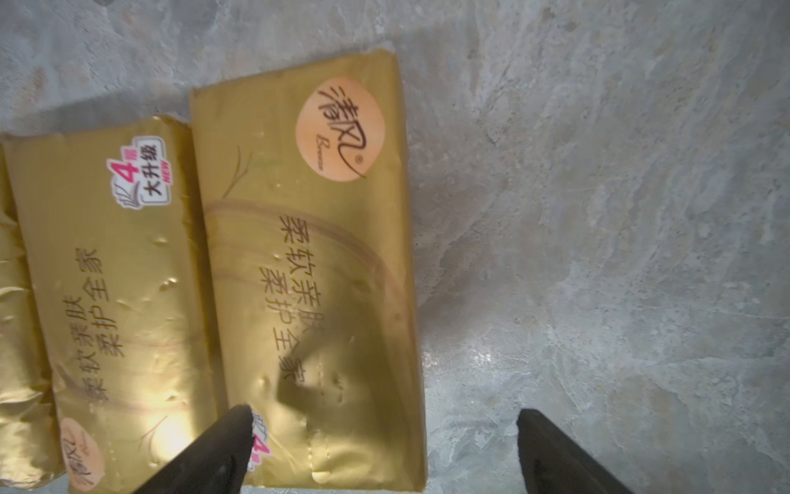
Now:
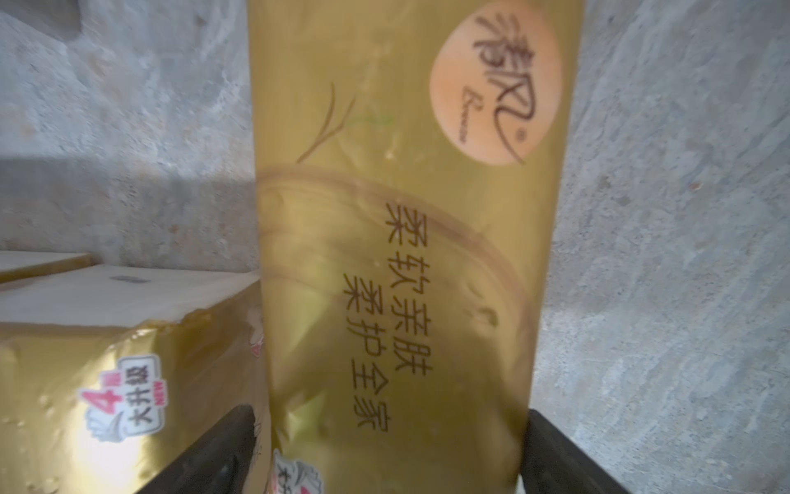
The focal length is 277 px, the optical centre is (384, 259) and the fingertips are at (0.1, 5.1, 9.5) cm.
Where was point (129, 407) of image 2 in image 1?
[144, 178]
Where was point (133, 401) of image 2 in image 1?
[146, 173]
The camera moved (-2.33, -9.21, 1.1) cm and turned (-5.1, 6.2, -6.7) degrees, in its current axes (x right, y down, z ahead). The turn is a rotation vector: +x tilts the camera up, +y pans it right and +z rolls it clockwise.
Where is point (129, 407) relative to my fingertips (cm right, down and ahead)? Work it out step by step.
Match in image 1: (144, 178)
Lens distortion: small
With the camera's turn undone = (144, 178) rotated by (5.1, -6.2, 6.7) degrees = (90, 106)
Shift in y = 106 - 407 = -301 px
Pixels from centre = 106 - 259 = -153 px
Depth = (focal length × move down - pixels from centre × move ahead) / shift = (277 × (-9.21) - (-153) × 1.1) / (-301) = (-2551.17 - (-168.3)) / (-301) = -2382.87 / (-301) = 7.9 cm
Right of the camera ≈ -7.3 cm
Down from the camera ≈ 3.9 cm
From the fingertips = (right, down, depth) - fingertips = (-7.3, 3.9, 7.9) - (0.1, 5.1, 9.5) = (-7.4, -1.2, -1.6) cm
Would the fingertips close on that exact spot? no
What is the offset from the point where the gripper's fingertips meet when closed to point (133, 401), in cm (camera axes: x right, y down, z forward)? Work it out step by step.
Match in image 1: (146, 173)
Lens distortion: small
With the camera's turn undone = (146, 173) rotated by (5.1, -6.2, 6.7) degrees = (93, 100)
Shift in y = 100 - 401 = -301 px
Pixels from centre = 100 - 259 = -159 px
Depth = (focal length × move down - pixels from centre × move ahead) / shift = (277 × (-9.21) - (-159) × 1.1) / (-301) = (-2551.17 - (-174.9)) / (-301) = -2376.27 / (-301) = 7.9 cm
Right of the camera ≈ -7.2 cm
Down from the camera ≈ 3.8 cm
From the fingertips = (right, down, depth) - fingertips = (-7.2, 3.8, 7.9) - (0.1, 5.1, 9.5) = (-7.3, -1.3, -1.6) cm
Would the fingertips close on that exact spot? no
